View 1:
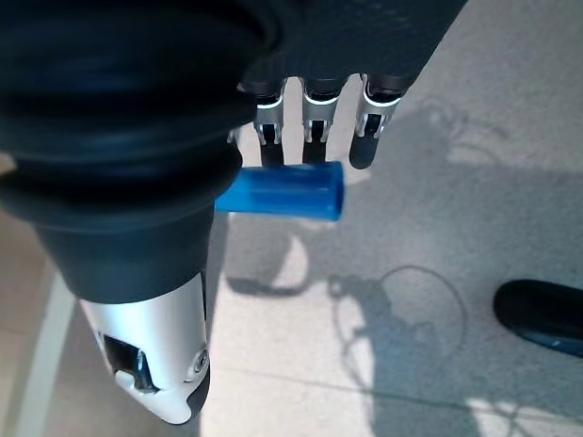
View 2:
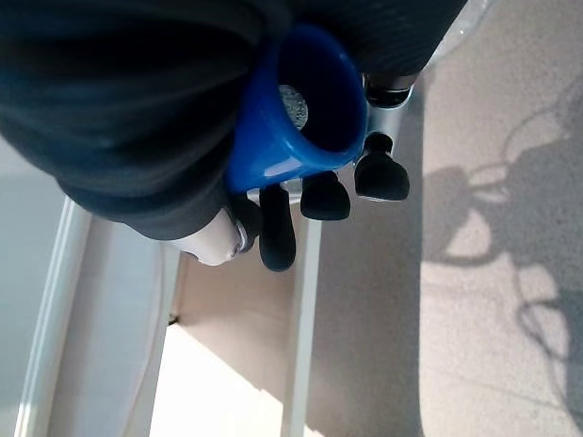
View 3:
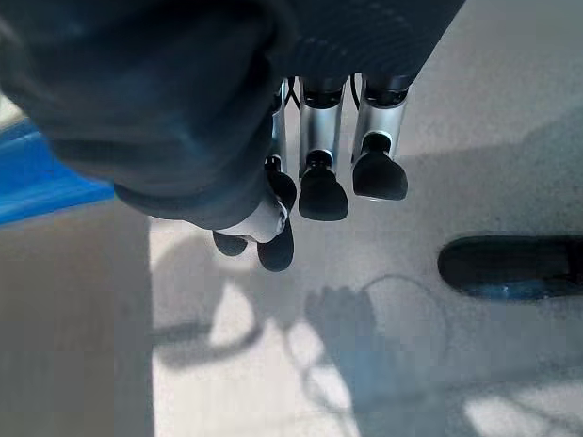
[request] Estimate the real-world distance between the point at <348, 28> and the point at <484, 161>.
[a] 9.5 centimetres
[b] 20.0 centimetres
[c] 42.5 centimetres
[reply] c
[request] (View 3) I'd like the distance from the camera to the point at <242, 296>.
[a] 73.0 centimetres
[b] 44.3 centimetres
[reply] b
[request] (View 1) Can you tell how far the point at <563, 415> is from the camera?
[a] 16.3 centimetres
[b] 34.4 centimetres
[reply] b
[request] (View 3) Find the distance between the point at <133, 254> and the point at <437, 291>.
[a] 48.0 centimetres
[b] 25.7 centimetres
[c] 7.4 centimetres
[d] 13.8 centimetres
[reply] a
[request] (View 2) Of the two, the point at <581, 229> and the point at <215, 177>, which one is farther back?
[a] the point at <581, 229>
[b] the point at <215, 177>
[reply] a
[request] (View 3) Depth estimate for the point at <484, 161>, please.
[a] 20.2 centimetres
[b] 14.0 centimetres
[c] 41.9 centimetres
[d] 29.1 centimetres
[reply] c
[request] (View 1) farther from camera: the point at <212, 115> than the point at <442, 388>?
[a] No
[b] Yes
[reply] a
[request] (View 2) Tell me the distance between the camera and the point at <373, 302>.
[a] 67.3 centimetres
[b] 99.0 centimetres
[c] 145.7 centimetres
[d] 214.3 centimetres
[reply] a
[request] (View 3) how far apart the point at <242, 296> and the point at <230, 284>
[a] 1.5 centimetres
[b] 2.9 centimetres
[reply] b
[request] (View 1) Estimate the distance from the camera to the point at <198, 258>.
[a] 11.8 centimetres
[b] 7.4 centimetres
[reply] a
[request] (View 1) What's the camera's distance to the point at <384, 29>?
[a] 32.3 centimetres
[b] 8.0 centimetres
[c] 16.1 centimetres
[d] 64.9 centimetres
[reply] b
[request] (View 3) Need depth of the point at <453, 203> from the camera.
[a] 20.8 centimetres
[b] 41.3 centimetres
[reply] b
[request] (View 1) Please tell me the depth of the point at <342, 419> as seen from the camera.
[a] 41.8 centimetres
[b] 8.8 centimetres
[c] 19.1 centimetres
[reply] a
